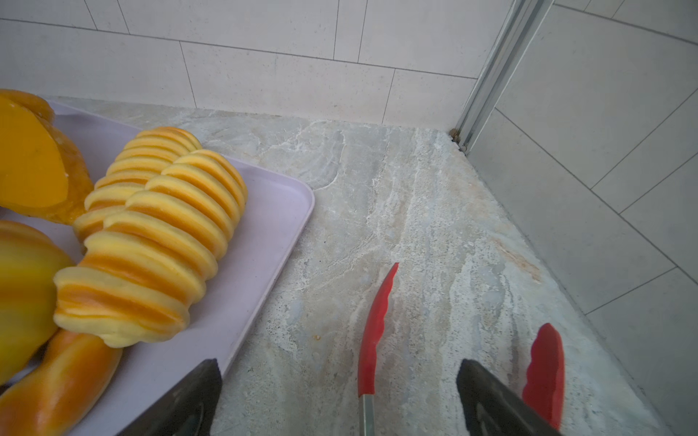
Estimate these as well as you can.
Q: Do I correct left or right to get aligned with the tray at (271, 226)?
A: left
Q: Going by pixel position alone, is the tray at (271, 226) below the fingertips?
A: no
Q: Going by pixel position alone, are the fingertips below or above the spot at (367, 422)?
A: above
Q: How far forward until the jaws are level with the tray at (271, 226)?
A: 15.0 centimetres
